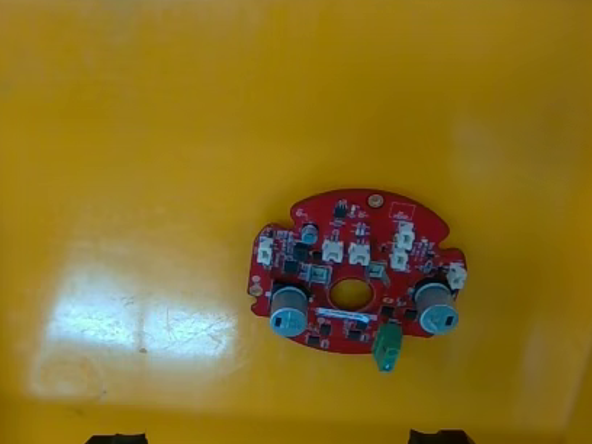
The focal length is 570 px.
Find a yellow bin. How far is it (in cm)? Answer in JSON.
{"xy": [157, 7], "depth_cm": 21.4}
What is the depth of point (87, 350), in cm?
27.4
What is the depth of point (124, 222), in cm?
24.8
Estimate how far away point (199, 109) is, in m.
0.23
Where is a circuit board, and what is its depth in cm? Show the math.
Location: (393, 245)
Opposite edges: (250, 271), (466, 271)
Apparent size = 466 − 250 = 216 px
Actual size ≈ 9.2 cm
Distance from the camera = focal length × actual size ÷ apparent size = 570 × 9.2 ÷ 216 = 24.3 cm
